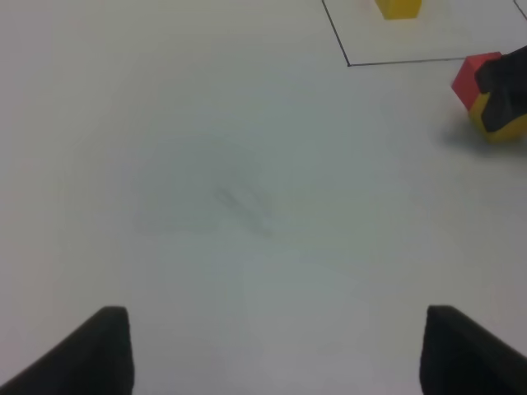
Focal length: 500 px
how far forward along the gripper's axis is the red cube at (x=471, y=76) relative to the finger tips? 34.5 cm
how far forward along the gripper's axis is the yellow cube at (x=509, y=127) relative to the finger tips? 31.2 cm
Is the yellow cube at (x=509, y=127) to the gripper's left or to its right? right
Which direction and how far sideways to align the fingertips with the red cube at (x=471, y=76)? 17.6 cm to the right
